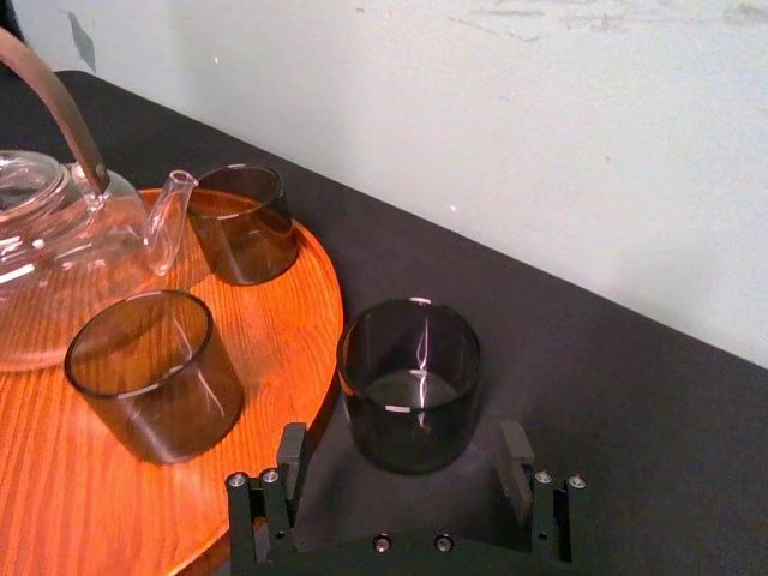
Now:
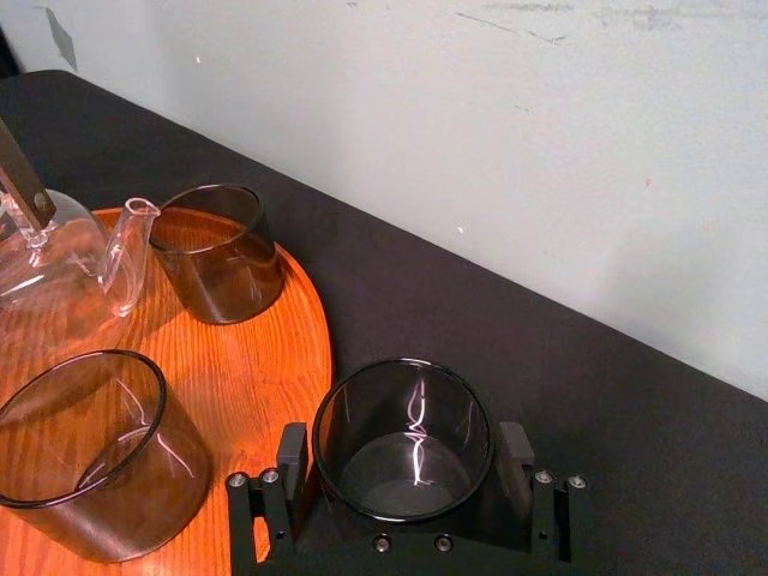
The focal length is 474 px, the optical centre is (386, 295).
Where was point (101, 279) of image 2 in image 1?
[146, 240]
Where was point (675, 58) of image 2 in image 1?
[625, 54]
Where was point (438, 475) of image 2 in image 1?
[433, 400]
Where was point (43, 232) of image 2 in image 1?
[101, 198]
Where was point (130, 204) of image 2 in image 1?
[173, 175]
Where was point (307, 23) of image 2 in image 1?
[319, 26]
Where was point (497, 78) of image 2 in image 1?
[483, 73]
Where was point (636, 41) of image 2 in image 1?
[595, 41]
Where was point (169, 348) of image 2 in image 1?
hidden
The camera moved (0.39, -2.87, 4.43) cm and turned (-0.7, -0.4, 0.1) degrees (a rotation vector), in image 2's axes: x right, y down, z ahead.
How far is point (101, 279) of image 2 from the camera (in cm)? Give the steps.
Same point in image 1: (146, 240)
Lens distortion: small
With the camera's turn undone = (146, 240) rotated by (0.7, 0.4, -0.1) degrees = (150, 235)
Parallax in x = 150 − 101 = 49 px
Pixels from centre = 150 − 386 = -236 px
Depth = (focal length × move right − pixels from centre × move ahead) ÷ parallax = (474 × 0.39 − (-236) × 4.43) ÷ 49 = (184.86 − (-1045.48)) ÷ 49 = 1230.34 ÷ 49 = 25.1 cm
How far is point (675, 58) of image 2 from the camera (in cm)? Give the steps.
Same point in image 1: (625, 54)
Lens distortion: small
With the camera's turn undone = (625, 54) rotated by (0.7, 0.4, -0.1) degrees = (630, 45)
Parallax in x = 630 − 675 = -45 px
Pixels from centre = 630 − 386 = 244 px
Depth = (focal length × move right − pixels from centre × move ahead) ÷ parallax = (474 × 0.39 − 244 × 4.43) ÷ (-45) = (184.86 − 1080.92) ÷ (-45) = -896.06 ÷ (-45) = 19.9 cm
